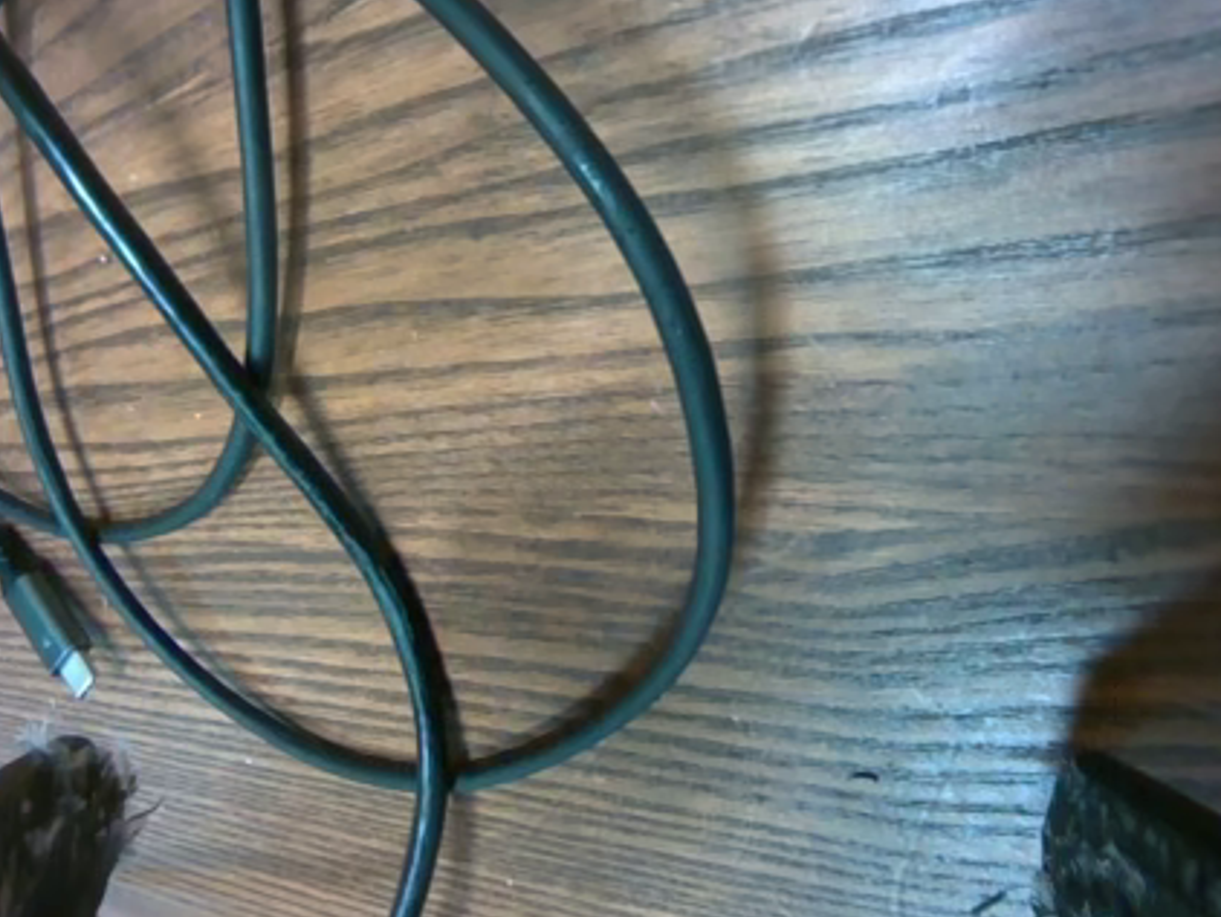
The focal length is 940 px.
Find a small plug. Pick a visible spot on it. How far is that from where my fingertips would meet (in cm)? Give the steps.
Where the fingertips would meet: at (594, 794), depth ≈ 9.5 cm
Small plug: at (41, 608), depth ≈ 19.6 cm
Forward = object depth − fingertip depth = 19.6 − 9.5 = 10.1 cm
Right of the fingertips ≈ -11.6 cm
Down from the fingertips ≈ -0.1 cm
Distance = √(forward² + right² + down²) = √(10.1² + (-11.6)² + (-0.1)²) = 15.4 cm
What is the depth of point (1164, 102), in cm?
7.8
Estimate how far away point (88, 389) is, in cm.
17.3
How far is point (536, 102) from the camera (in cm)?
9.5
